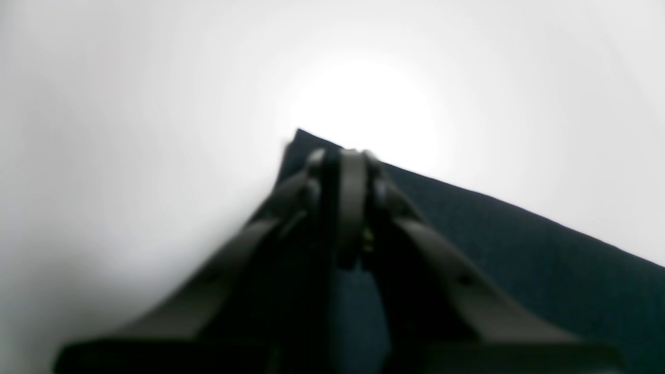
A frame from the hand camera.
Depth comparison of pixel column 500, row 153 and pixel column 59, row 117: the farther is pixel column 500, row 153.
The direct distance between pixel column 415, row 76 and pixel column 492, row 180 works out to 6.8 cm.
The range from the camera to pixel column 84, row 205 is 11.6 cm.
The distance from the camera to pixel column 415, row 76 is 14.7 cm.
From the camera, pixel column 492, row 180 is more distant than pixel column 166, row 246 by 2.9 cm.
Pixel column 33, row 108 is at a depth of 11.8 cm.
